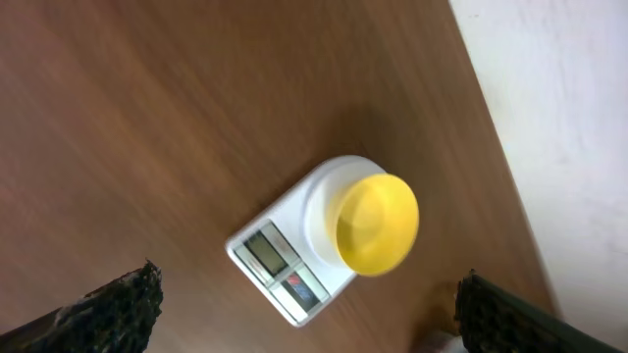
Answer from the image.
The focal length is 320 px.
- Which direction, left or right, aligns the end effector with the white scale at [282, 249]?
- left
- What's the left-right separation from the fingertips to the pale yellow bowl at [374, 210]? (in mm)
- 78 mm right
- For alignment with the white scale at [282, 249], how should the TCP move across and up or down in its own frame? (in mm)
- 39 mm left, 176 mm down
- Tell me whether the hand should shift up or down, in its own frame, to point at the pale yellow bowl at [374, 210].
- down
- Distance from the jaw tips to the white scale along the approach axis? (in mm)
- 237 mm
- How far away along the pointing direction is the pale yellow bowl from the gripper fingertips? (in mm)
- 284 mm
